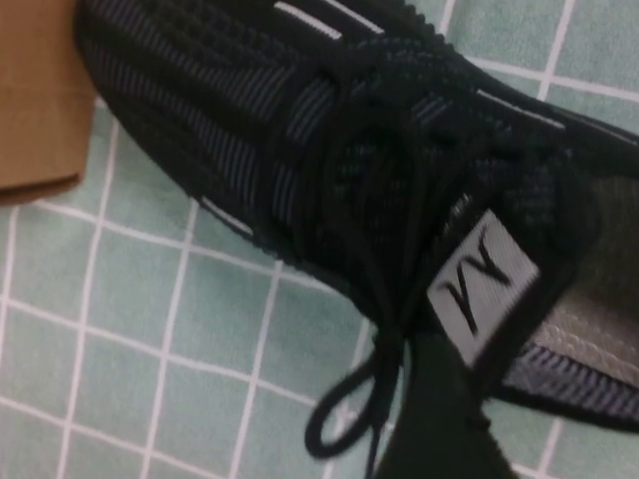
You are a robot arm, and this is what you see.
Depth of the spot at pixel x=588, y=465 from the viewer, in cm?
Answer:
26.1
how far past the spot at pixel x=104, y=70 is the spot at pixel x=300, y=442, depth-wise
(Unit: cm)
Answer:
5.0
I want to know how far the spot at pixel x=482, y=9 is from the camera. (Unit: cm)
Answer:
24.0
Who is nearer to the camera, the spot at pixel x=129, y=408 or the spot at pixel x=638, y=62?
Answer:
spot at pixel x=638, y=62
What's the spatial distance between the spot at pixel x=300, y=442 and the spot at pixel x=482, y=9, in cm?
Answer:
18.3
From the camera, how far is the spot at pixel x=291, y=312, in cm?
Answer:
28.1
